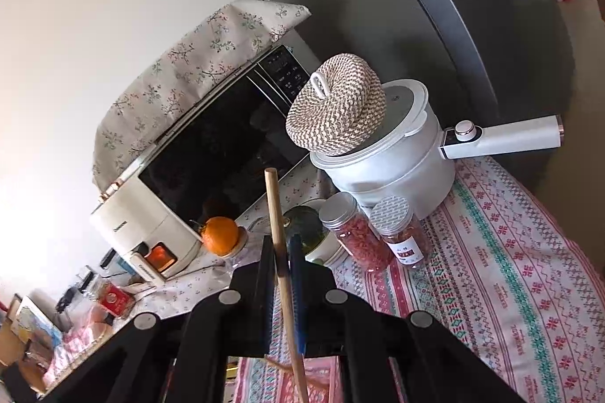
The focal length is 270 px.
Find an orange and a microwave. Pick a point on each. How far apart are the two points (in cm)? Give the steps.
Orange: pixel (219, 232), depth ≈ 52.6 cm
Microwave: pixel (202, 171), depth ≈ 60.0 cm
Offset in the image plane ≈ 13.7 cm
Depth offset = 60.0 − 52.6 = 7.4 cm
Distance = √(offset in the image plane² + depth offset²) = √(13.7² + 7.4²) = 15.6 cm
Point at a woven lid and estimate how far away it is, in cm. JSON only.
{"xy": [340, 107], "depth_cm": 34.9}
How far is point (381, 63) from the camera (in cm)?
61.6
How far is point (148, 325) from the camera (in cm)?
6.3
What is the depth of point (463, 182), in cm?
42.0
